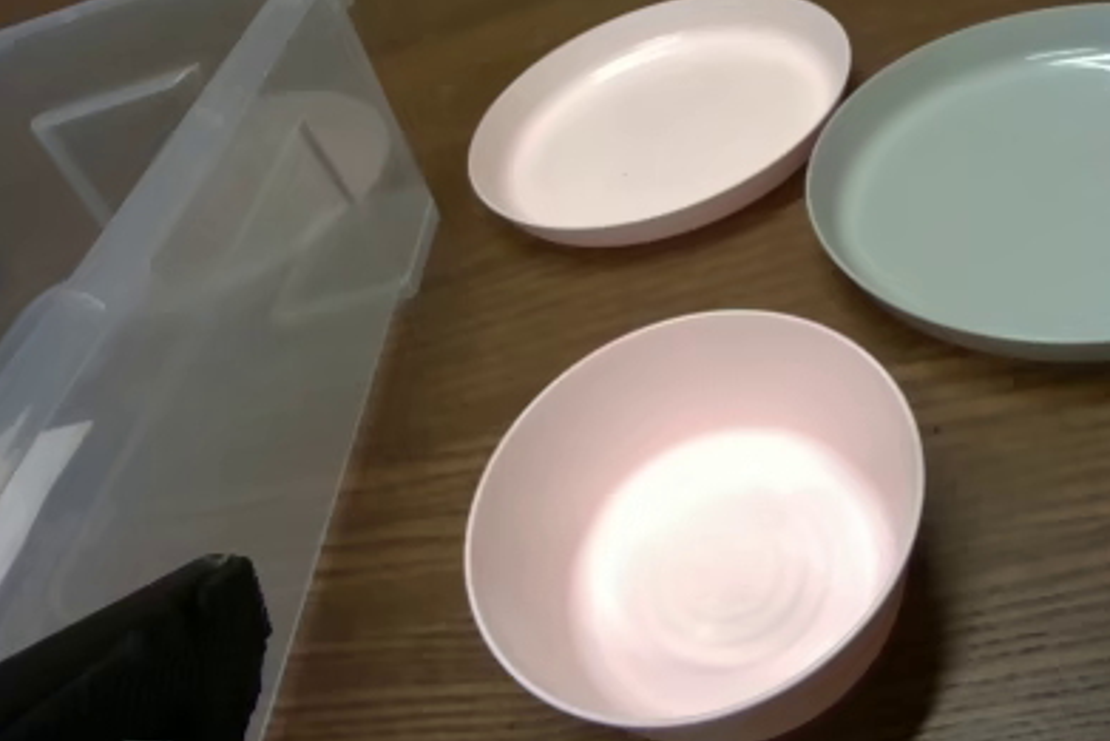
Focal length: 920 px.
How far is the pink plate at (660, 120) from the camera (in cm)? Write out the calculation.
Actual size ≈ 18.6 cm
Opposite edges: (482, 198), (847, 41)
Size in the image = √((847 − 482)² + (198 − 41)²) = 397 px
Distance from the camera = focal length × actual size / size in the image = 920 × 18.6 / 397 = 43.1 cm
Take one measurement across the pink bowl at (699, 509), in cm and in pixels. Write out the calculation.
Actual size ≈ 11.6 cm
Opposite edges: (489, 467), (901, 574)
Size in the image = √((901 − 489)² + (574 − 467)²) = 426 px
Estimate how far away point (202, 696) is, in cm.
8.4
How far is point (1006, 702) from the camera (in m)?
0.218
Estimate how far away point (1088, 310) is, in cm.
29.5
